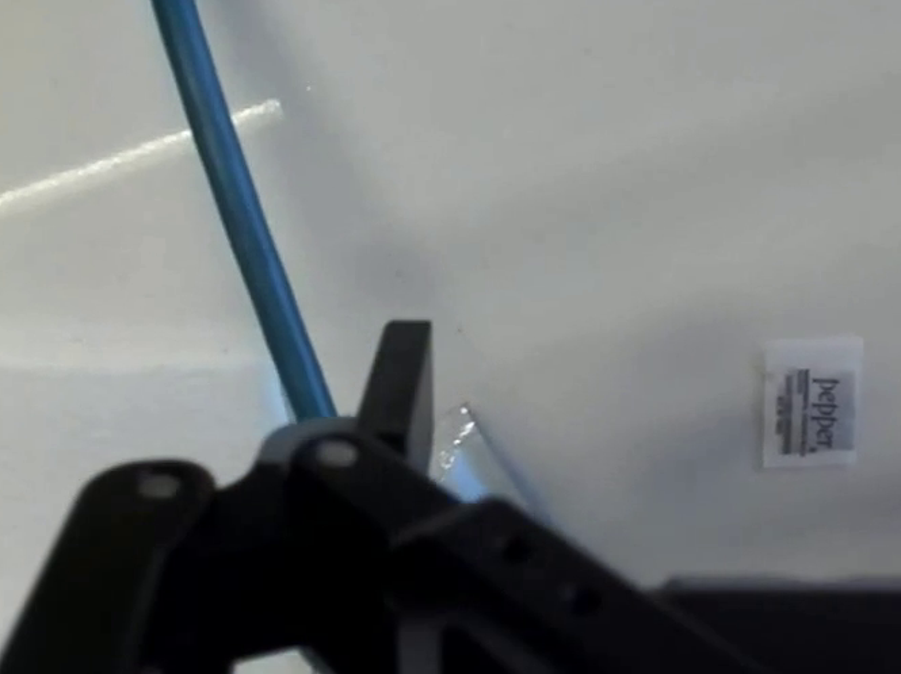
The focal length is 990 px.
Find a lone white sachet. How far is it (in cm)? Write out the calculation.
Location: (809, 402)
Endpoints: (759, 403), (858, 403)
Size in the image = 858 - 759 = 99 px
Real size ≈ 2.6 cm
Depth = focal length · real size / size in the image = 990 · 2.6 / 99 = 26.0 cm
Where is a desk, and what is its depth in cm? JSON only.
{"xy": [854, 107], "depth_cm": 23.2}
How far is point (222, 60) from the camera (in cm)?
22.6
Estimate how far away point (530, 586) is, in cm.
8.7
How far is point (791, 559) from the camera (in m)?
0.283
